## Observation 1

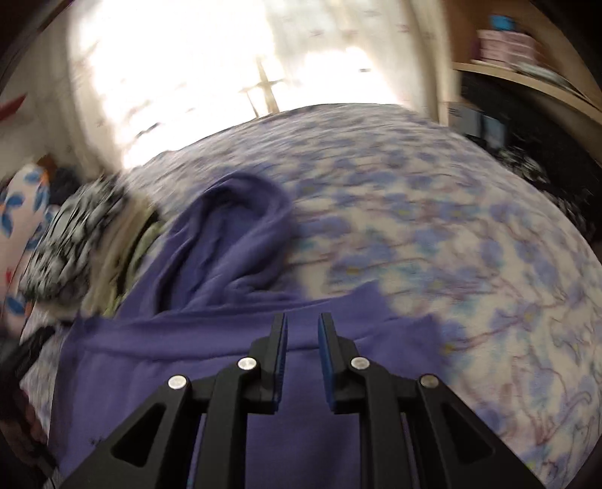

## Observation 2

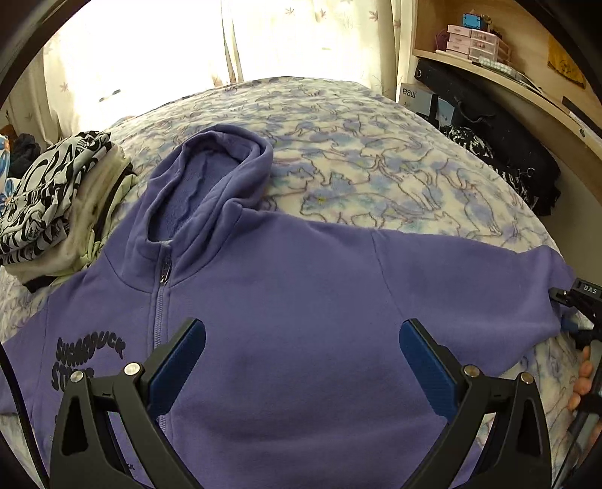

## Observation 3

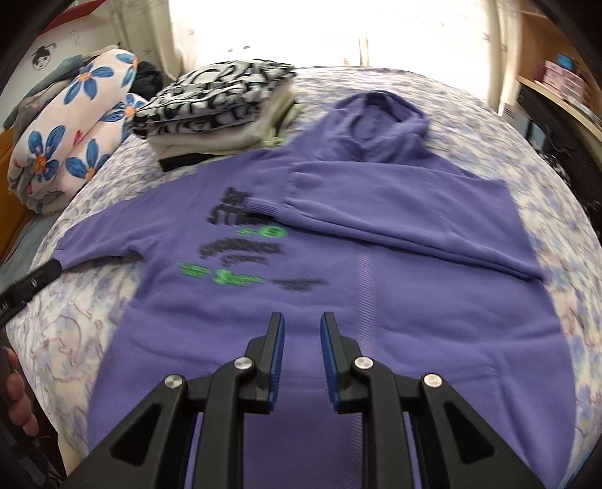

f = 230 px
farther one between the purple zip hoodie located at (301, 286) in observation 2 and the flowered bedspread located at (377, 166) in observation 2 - the flowered bedspread
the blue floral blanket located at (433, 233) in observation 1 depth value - 25.9cm
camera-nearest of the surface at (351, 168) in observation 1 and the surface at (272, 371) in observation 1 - the surface at (272, 371) in observation 1
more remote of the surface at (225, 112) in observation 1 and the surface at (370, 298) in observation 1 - the surface at (225, 112) in observation 1
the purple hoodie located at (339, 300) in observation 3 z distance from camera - 19.1cm
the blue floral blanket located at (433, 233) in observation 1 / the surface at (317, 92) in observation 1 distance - 98.8cm
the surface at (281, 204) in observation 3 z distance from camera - 26.6cm
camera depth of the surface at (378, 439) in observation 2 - 12.3cm
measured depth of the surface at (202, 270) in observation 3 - 21.8cm
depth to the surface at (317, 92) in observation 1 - 88.6cm
